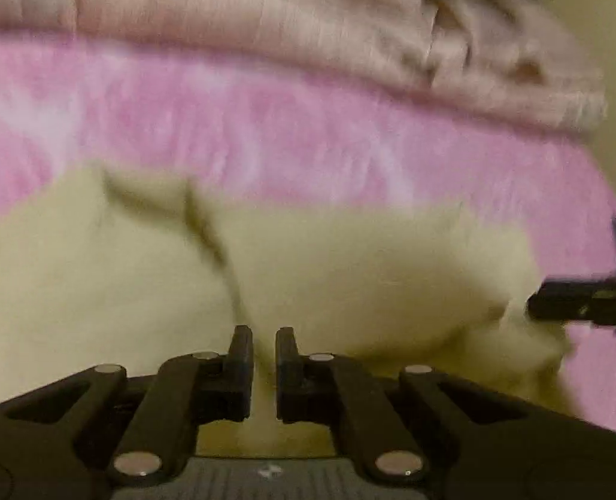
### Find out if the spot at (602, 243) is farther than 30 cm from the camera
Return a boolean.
True

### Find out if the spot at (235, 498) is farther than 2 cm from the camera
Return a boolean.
True

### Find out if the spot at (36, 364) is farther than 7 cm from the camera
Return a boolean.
True

